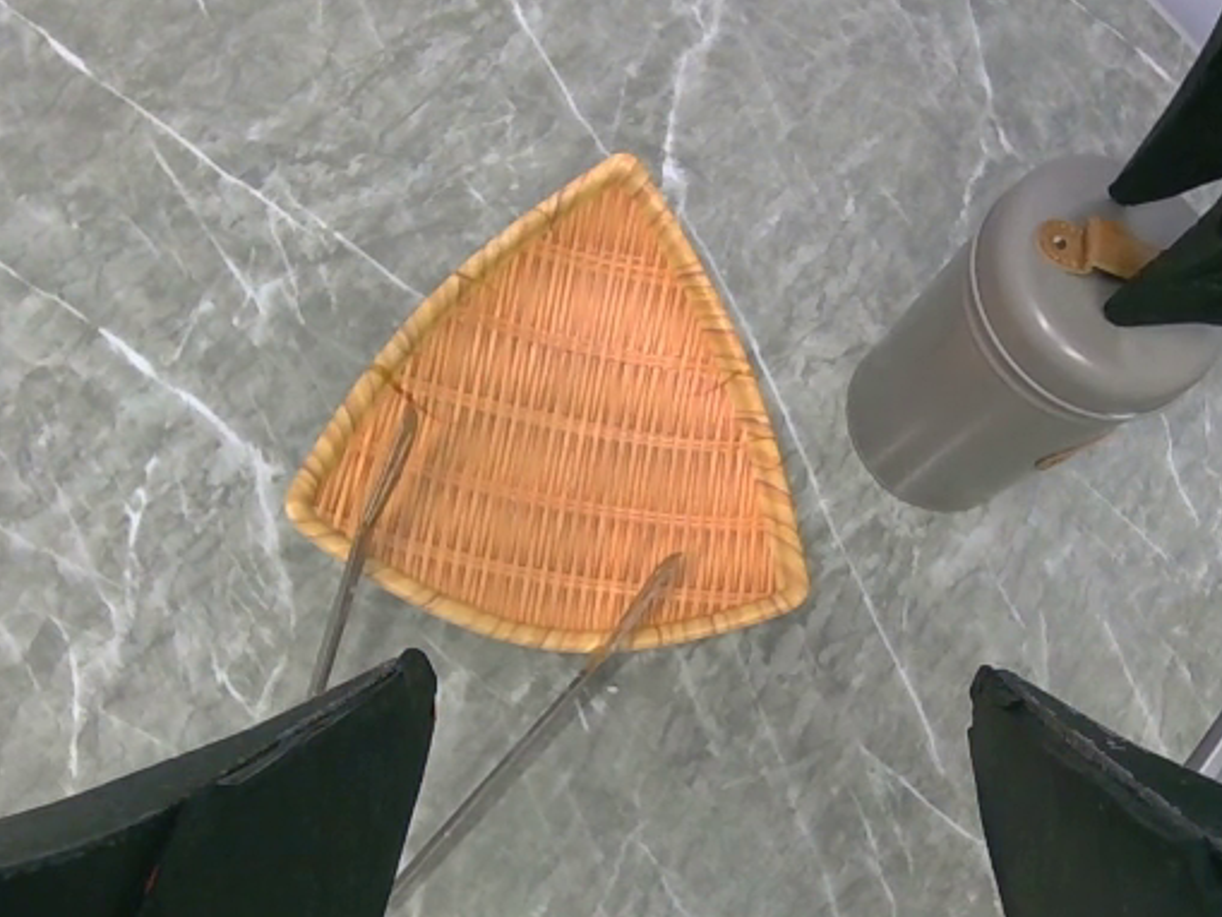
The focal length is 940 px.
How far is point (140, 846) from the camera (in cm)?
7.8
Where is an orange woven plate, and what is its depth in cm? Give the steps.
Location: (591, 445)
Edge pixels: (374, 579), (745, 357)
Size in the image = sqrt((745 - 374)**2 + (579 - 357)**2) = 432 px
Real size ~ 20.0 cm
Distance from the camera = focal length * real size / size in the image = 940 * 20.0 / 432 = 43.5 cm
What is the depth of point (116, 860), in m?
0.075
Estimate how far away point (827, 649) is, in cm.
48.0
